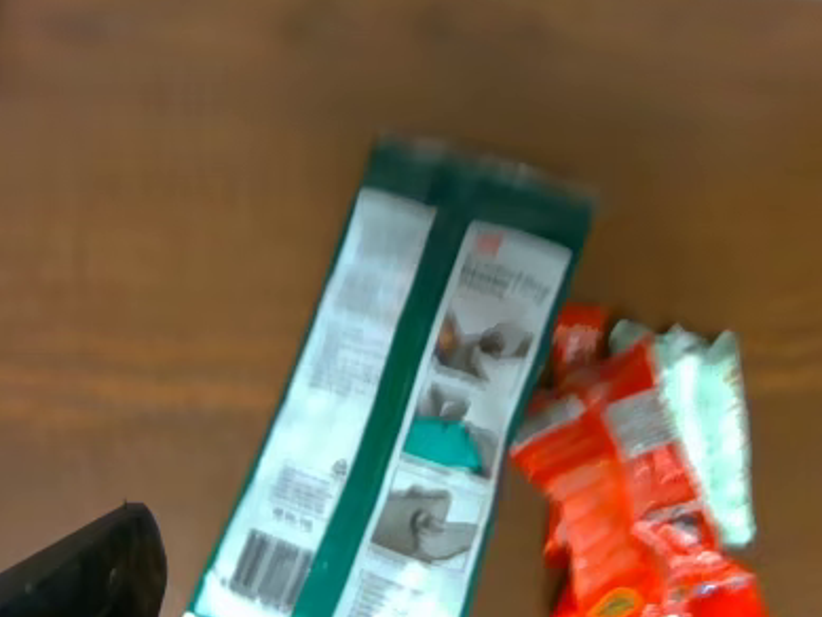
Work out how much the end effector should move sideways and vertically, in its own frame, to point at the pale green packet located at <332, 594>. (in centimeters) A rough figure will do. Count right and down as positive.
[-8, 20]

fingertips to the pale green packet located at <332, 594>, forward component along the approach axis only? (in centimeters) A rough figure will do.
18

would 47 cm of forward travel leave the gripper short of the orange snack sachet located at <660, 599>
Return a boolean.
False

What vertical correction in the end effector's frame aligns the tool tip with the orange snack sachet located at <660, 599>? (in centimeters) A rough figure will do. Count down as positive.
22

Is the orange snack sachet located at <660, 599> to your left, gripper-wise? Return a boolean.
False

